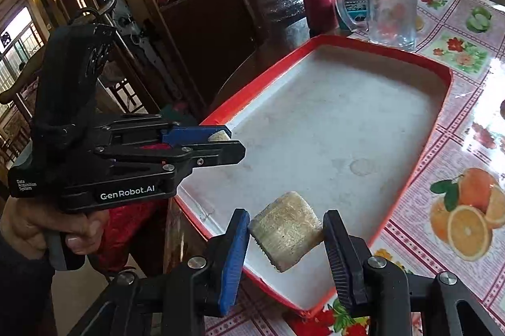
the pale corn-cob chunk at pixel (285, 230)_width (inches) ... 1.2
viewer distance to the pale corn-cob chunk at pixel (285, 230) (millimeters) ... 108
